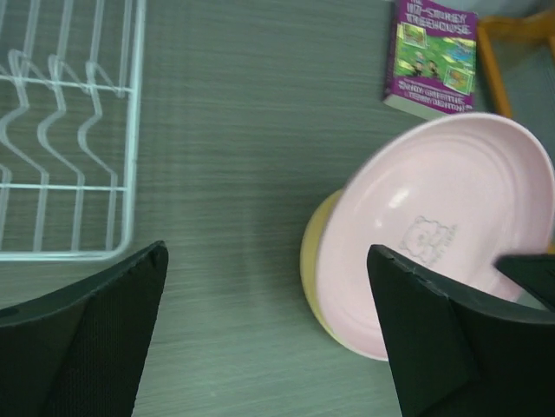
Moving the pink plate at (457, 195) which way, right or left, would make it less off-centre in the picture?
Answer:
left
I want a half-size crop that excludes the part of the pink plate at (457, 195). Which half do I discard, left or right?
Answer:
right
